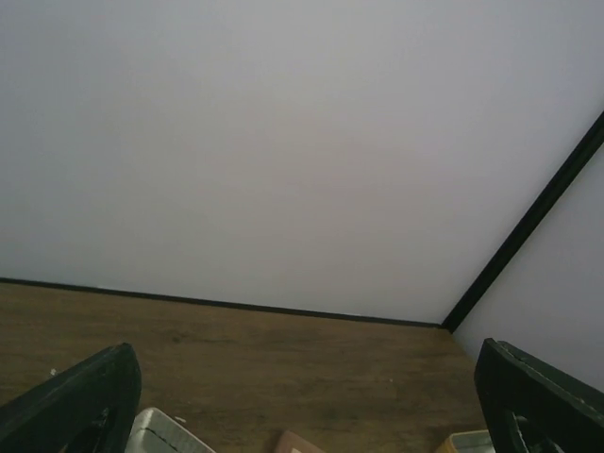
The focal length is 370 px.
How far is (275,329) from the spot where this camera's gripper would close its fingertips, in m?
0.672

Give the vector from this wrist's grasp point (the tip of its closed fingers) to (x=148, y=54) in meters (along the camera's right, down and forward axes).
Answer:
(-0.217, -0.276, 0.409)

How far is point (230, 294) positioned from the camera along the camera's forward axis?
2.558ft

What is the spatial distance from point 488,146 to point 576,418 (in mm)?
814

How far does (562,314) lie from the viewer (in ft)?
2.721

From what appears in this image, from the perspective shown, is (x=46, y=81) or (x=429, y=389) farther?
(x=429, y=389)

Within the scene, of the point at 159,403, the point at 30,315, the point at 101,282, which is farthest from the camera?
the point at 101,282

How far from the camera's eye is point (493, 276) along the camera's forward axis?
978 mm

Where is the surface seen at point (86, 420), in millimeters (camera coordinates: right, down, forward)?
(-44, 38, 74)

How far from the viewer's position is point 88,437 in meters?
0.080

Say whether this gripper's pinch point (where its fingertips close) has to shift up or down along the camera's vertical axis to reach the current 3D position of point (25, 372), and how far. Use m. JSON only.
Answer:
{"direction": "down", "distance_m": 0.152}

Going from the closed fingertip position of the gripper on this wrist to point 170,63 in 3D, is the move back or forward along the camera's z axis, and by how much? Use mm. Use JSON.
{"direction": "forward", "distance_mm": 423}

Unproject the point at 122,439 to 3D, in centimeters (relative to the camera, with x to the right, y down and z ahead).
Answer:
(-4.3, 5.0, 8.6)

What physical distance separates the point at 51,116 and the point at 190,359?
1.361ft

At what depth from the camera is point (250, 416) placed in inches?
21.90

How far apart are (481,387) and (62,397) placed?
0.093 m

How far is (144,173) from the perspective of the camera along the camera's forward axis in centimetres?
59.0

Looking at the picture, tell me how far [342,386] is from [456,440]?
21.1 centimetres

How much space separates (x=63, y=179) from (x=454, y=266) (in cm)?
86.9

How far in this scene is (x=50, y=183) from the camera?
0.556m

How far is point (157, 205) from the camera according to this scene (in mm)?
625

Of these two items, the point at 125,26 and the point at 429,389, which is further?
the point at 429,389

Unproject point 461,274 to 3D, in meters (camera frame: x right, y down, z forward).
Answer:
(0.415, 0.118, 0.980)

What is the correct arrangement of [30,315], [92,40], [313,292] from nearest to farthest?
[92,40] < [30,315] < [313,292]

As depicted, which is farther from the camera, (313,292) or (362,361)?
(313,292)

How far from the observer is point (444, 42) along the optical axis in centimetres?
62.2

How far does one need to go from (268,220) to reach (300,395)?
0.318 metres
